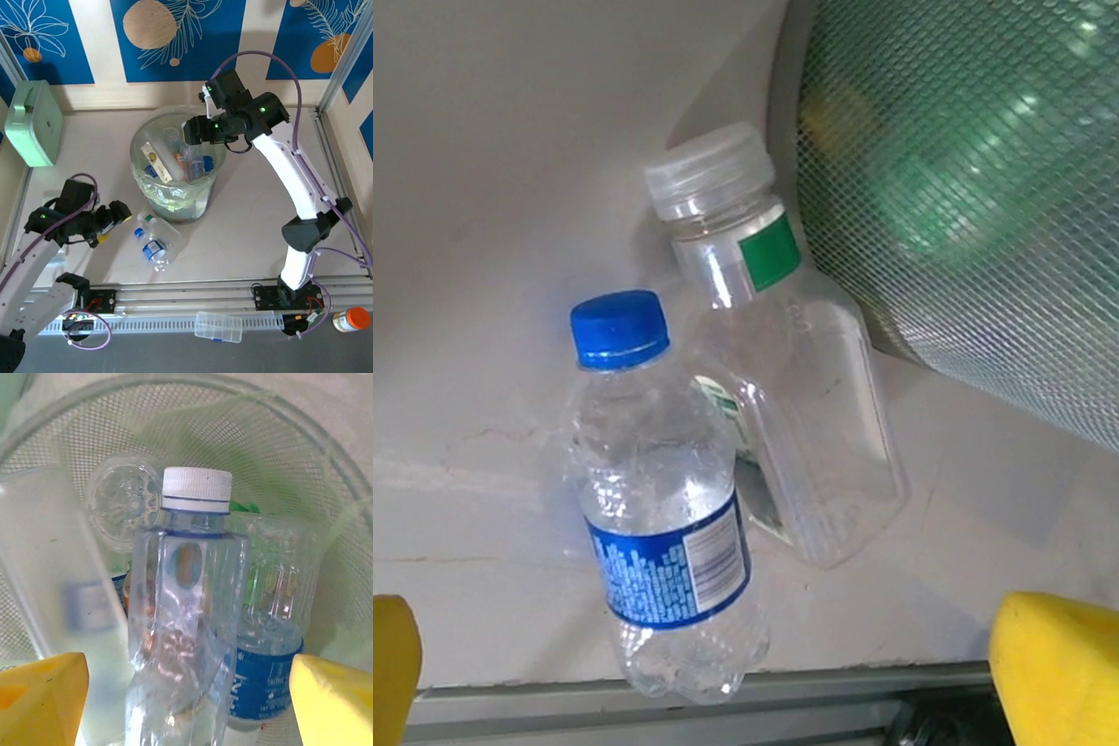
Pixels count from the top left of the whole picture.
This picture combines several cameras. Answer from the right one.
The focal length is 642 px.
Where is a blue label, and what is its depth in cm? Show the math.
Pixel: (650, 576)
Edge pixels: (605, 580), (748, 551)
Size in pixels = sqrt((748 - 605)^2 + (580 - 551)^2) = 146 px
Physical size: about 5.3 cm
Depth = focal length * physical size / size in pixels = 642 * 5.3 / 146 = 23.3 cm
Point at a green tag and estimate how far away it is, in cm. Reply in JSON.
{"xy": [770, 252], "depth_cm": 21.4}
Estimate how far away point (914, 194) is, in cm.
20.4
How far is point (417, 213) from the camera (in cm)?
18.7
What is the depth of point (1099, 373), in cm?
16.9
